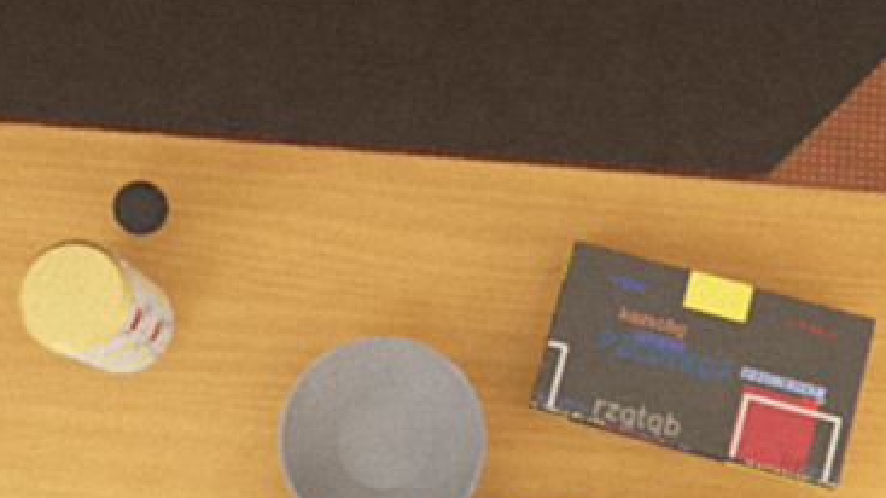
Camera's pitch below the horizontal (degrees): 79
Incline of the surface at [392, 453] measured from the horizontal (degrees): 0
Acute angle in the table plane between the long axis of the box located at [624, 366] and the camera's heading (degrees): 75
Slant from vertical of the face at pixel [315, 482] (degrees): 44
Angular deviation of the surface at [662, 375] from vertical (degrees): 90
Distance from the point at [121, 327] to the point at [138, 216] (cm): 11.8
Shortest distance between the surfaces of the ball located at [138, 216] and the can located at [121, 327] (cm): 2.5
